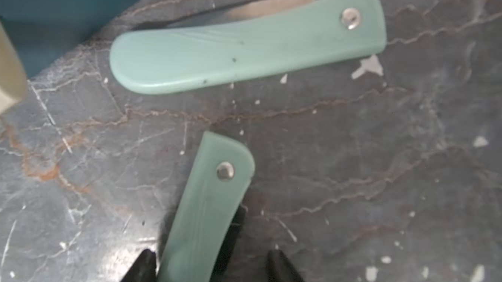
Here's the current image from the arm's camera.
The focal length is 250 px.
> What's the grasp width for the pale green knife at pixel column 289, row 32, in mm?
About 27 mm.
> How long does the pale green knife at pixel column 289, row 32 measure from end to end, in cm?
About 9.6 cm.
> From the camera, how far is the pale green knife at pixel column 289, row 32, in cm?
About 8.7 cm.
